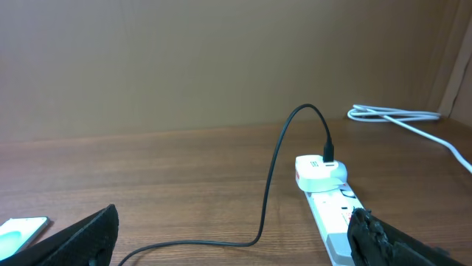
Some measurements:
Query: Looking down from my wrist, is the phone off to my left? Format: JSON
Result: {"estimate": true}
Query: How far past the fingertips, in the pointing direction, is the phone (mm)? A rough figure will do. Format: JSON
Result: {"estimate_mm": 176}
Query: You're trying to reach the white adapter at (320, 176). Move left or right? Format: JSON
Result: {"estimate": "right"}
